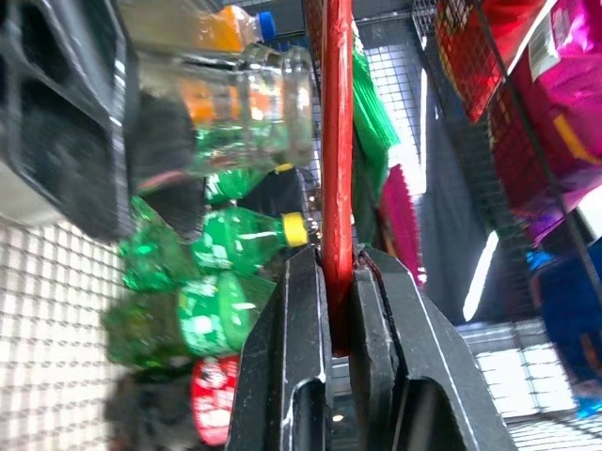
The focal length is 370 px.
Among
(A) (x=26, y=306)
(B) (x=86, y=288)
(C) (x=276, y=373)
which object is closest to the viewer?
(C) (x=276, y=373)

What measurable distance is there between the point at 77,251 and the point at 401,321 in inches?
10.12

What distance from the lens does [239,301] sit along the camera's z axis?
26.6 cm

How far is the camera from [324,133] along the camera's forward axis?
0.279ft

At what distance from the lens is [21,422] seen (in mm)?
188

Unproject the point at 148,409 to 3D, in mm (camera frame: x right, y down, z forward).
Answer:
(-100, 125, 247)

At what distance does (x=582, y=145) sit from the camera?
0.231m

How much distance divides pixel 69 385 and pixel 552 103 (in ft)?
1.185

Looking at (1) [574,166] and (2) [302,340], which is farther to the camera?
(1) [574,166]

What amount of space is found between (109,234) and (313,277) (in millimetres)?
40

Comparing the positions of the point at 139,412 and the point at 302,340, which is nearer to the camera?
the point at 302,340

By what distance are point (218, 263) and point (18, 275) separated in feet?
0.411

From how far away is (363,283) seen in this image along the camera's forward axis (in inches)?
3.02

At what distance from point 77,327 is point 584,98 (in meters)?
0.353

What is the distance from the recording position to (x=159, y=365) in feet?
0.845

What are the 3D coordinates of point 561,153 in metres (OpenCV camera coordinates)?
(0.179, -0.048, 0.248)

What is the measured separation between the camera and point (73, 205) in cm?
6.1

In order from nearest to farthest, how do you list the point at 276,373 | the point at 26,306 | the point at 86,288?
1. the point at 276,373
2. the point at 26,306
3. the point at 86,288

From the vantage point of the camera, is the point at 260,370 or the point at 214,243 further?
the point at 214,243

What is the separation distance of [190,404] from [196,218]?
0.175 meters

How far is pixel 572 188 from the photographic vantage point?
26.0cm

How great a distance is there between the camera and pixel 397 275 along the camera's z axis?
7.8 centimetres

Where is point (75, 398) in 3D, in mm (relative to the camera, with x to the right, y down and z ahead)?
(-139, 110, 230)
